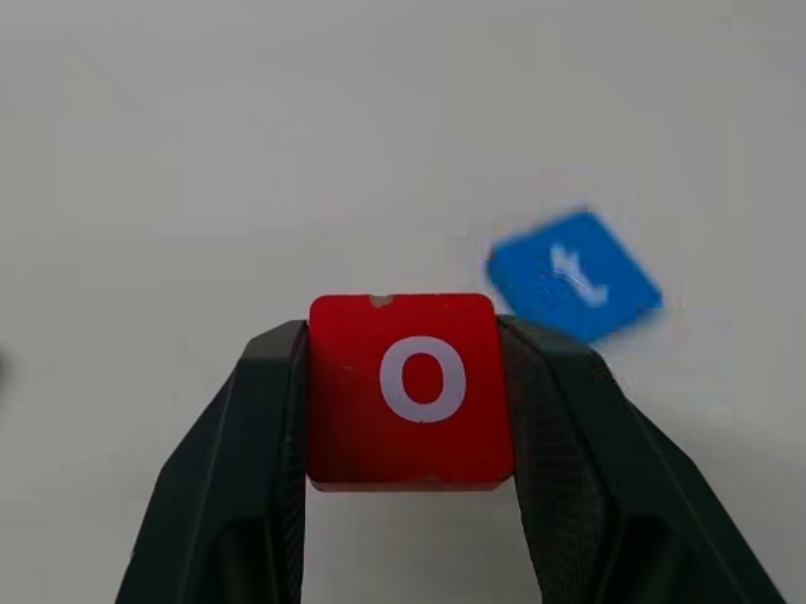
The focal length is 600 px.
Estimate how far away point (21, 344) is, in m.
0.155
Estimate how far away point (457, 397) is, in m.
0.090
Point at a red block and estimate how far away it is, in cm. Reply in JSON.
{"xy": [405, 373], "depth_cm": 9.2}
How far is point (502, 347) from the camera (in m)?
0.092
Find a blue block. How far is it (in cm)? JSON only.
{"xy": [566, 275], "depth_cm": 15.5}
